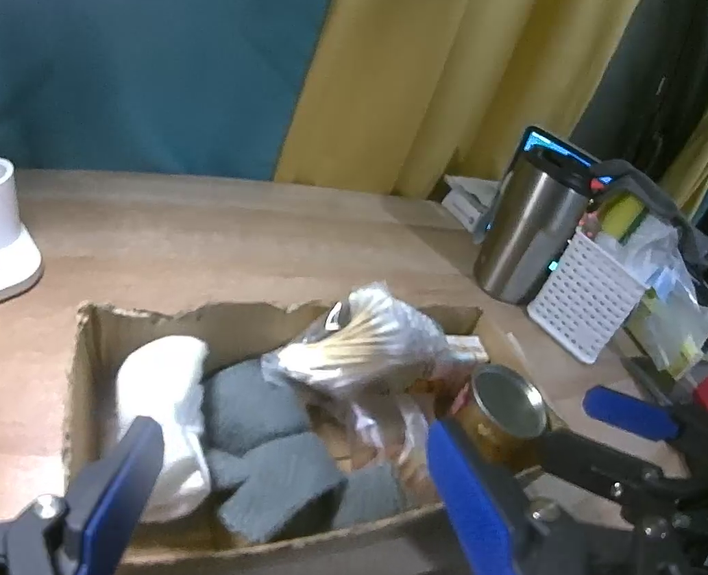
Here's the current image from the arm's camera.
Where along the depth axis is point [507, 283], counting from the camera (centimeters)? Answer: 43.3
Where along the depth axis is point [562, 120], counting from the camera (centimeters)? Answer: 54.7
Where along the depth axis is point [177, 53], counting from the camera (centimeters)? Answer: 33.7
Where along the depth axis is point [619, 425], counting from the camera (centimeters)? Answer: 19.3
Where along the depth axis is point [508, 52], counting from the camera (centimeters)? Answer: 50.6
